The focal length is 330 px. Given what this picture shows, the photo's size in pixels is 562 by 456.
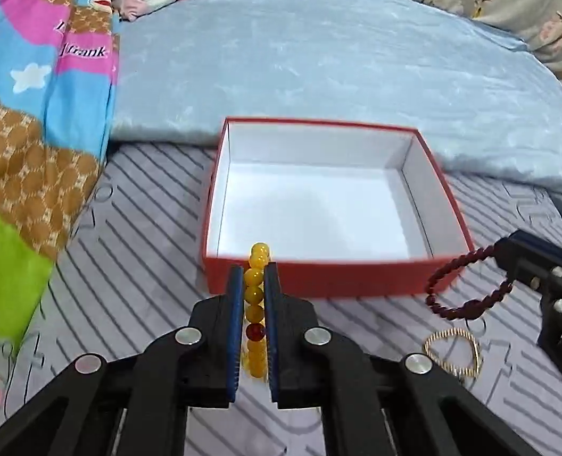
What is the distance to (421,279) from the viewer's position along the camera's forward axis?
26.5cm

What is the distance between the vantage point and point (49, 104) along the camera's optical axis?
1.103ft

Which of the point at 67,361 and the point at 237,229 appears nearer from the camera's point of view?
the point at 67,361

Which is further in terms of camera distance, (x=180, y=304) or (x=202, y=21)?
(x=202, y=21)

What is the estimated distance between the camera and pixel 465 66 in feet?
2.009

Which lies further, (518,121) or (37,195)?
(518,121)

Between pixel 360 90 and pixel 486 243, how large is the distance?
0.292m

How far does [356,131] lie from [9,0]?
1.799 feet

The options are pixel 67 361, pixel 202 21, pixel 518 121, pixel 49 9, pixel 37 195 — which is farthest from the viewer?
pixel 202 21

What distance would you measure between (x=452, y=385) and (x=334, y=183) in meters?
0.334

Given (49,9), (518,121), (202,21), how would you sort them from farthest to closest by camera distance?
(202,21)
(518,121)
(49,9)

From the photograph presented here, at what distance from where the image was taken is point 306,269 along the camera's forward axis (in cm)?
24.0

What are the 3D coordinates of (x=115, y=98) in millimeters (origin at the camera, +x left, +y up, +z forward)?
(235, 182, 397)

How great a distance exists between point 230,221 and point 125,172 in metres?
0.152

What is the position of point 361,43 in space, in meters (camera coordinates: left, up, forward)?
(-0.179, 0.381, 0.596)

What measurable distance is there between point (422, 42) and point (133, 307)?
82.2 centimetres

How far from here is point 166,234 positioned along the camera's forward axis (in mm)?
314

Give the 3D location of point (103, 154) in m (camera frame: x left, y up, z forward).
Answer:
(0.228, 0.091, 0.368)

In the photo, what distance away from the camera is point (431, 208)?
0.329m

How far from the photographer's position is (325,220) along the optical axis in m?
0.343

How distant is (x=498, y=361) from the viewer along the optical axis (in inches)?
9.77

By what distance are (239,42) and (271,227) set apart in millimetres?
411

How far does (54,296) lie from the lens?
0.252m
